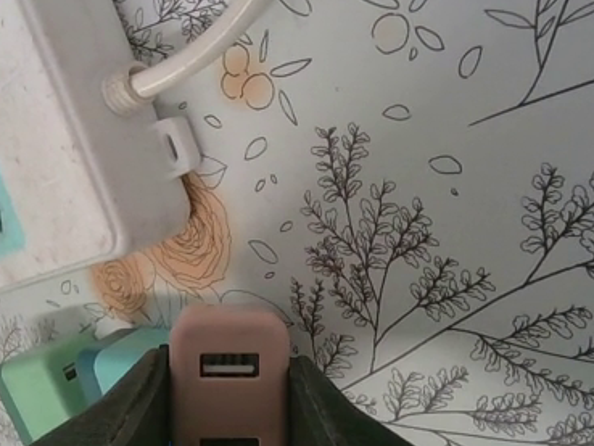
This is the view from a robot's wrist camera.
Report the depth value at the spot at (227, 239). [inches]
It's roughly 7.0 inches from the lens.
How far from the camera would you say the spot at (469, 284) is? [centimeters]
Around 14.2 centimeters.
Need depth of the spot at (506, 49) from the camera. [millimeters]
The spot at (506, 49) sits about 124 millimeters away.
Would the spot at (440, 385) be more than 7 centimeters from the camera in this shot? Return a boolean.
true
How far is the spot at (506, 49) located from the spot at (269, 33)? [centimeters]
Just about 5.4 centimeters.
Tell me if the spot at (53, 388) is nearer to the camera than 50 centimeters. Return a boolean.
true
